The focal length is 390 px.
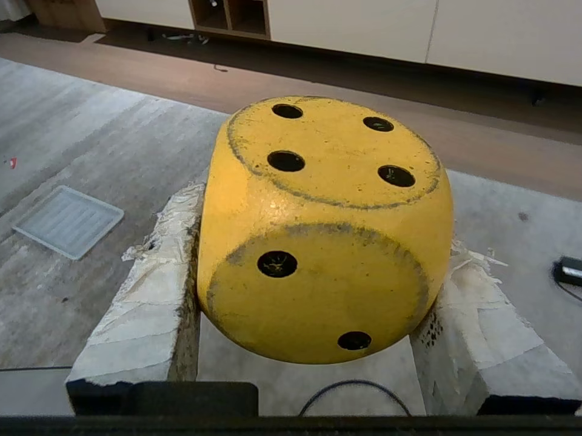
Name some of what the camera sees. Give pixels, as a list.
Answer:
- yellow die (325, 230)

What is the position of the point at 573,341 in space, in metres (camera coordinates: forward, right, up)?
(0.774, 0.540, -0.238)

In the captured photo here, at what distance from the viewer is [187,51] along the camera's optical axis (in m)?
1.794

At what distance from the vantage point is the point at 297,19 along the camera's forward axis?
4.662 feet

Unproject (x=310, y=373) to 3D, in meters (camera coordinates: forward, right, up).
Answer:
(0.736, 0.036, -0.294)

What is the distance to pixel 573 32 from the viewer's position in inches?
43.41

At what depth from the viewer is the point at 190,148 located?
125.6 centimetres

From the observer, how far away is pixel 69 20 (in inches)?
81.23

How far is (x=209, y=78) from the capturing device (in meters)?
1.592

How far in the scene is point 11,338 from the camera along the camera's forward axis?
0.808 meters

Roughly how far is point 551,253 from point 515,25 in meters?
0.675

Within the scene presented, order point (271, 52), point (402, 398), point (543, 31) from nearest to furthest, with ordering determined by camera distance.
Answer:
point (402, 398)
point (543, 31)
point (271, 52)

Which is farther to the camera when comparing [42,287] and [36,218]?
[36,218]

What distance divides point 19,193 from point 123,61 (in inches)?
35.81

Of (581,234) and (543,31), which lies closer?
(581,234)

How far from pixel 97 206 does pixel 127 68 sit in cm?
92.6

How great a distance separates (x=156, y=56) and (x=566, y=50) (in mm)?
1568

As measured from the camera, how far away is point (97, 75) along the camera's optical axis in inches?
65.99
